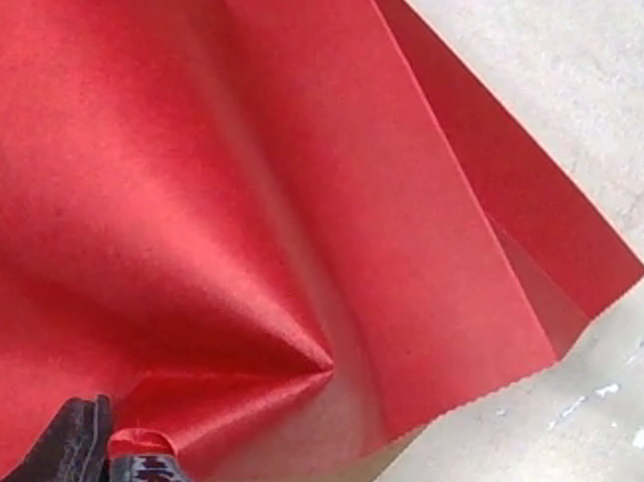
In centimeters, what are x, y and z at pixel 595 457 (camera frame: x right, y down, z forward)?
(10.0, 8.2, 34.6)

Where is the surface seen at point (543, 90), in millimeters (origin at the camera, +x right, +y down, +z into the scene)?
(82, -58, 355)

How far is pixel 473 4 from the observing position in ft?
1.161

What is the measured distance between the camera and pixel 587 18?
361 millimetres

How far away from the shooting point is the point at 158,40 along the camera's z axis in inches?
8.14

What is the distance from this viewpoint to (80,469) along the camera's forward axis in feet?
0.334

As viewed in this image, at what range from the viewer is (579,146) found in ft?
1.166

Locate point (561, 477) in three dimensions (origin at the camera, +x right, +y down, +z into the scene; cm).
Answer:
(8.8, 9.0, 34.3)

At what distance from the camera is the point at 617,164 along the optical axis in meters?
0.357

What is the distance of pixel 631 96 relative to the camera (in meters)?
0.360

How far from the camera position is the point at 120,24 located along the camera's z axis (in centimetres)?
20.7

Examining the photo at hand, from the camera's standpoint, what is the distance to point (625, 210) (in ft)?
1.167
